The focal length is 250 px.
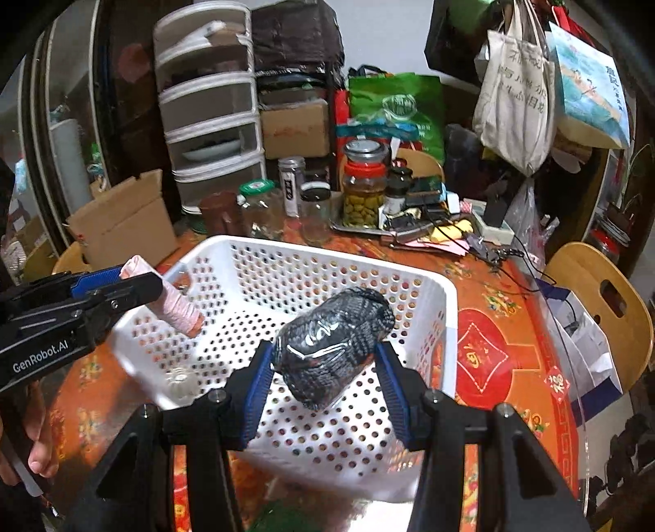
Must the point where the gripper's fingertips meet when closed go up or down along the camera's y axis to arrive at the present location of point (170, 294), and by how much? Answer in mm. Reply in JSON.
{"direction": "up", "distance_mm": 27}

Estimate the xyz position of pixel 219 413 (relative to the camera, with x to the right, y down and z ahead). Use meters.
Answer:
(-0.033, 0.042, 0.066)

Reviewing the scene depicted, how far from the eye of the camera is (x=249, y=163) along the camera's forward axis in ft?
1.70

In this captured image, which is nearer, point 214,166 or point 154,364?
point 154,364

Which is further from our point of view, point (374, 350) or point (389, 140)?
point (389, 140)

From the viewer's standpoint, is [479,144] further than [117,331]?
Yes

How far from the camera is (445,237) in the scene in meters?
0.46

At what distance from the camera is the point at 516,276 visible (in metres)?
0.41

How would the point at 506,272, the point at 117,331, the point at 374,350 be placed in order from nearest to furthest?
the point at 374,350 < the point at 117,331 < the point at 506,272

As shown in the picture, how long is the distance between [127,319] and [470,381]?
1.350 feet

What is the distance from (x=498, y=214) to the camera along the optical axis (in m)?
0.48

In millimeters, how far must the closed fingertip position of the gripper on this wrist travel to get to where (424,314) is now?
167

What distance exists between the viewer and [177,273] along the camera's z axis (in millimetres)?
266

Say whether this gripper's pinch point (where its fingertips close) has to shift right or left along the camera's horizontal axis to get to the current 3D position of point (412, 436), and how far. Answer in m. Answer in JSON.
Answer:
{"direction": "right", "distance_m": 0.025}

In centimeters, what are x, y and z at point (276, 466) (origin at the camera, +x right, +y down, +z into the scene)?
(-2.8, 10.7, 11.5)

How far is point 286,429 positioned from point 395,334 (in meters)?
0.17

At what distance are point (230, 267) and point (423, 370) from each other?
0.909 feet

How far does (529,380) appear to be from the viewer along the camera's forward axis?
9.71 inches

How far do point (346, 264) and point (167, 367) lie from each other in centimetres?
25.5

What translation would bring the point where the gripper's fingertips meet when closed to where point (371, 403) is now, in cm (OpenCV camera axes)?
(5.0, 9.9, 12.3)

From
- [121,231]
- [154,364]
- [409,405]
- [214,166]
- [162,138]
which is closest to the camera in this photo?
[409,405]

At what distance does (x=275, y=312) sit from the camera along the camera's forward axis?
0.36m

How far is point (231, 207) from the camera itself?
1.508ft

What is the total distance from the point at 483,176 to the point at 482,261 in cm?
61.1

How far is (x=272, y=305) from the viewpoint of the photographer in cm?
35.6

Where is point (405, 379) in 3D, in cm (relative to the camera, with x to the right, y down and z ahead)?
(3.0, 3.7, 8.5)

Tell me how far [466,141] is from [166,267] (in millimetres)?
1122
